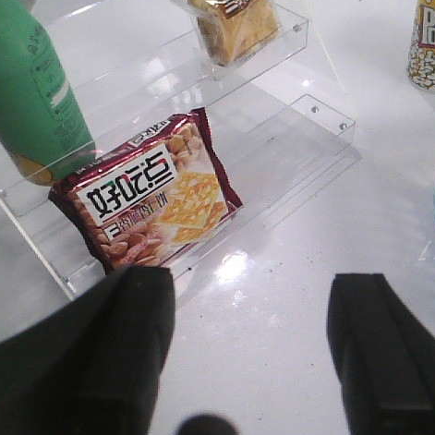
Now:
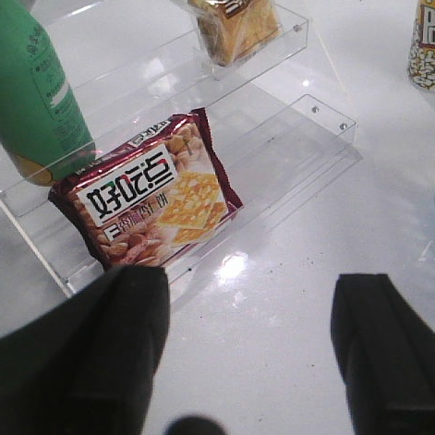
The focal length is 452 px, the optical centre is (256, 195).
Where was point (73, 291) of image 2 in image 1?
[73, 290]
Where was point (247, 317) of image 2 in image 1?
[247, 316]
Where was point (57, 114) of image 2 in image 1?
[58, 114]
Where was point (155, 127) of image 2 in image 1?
[155, 127]
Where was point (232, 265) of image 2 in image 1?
[232, 264]
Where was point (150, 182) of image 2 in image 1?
[149, 181]
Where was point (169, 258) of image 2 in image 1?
[169, 257]
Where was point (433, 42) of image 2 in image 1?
[433, 41]
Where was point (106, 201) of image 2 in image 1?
[106, 201]
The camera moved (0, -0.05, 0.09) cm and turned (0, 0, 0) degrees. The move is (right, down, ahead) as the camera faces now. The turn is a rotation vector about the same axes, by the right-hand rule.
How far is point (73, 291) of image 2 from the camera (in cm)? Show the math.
Same point in image 1: (73, 290)
Lens distortion: small
With the camera's turn undone = (73, 290) rotated by (0, 0, 0) degrees = (73, 290)
Shift in y = 290 - 291 = -1 px, too small to triangulate
Estimated depth ≈ 42.7 cm
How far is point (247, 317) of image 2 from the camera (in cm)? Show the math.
Same point in image 1: (247, 316)
Lens distortion: small
With the camera's turn undone = (247, 316) rotated by (0, 0, 0) degrees = (247, 316)
Shift in y = 316 - 317 = -1 px, too small to triangulate
Estimated depth ≈ 40.5 cm
